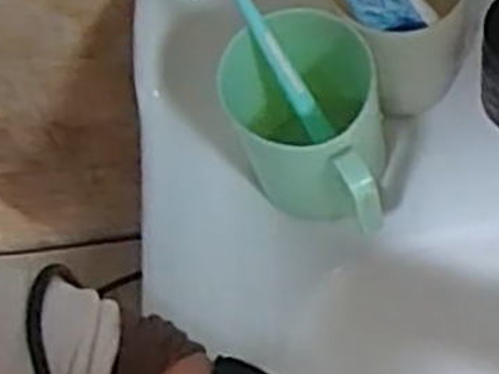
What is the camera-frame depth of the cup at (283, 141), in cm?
52.9
